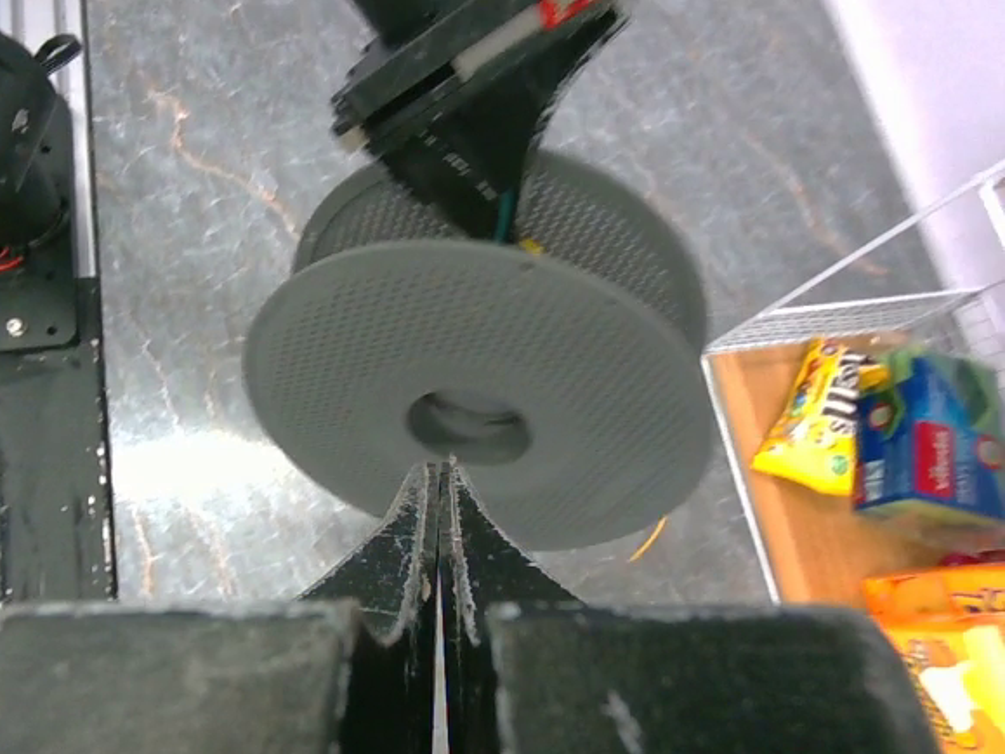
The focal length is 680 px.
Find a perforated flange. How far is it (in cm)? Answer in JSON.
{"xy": [591, 443], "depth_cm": 26.5}
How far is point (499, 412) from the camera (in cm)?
28.6
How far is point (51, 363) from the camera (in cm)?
44.4
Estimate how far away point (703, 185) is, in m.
0.590
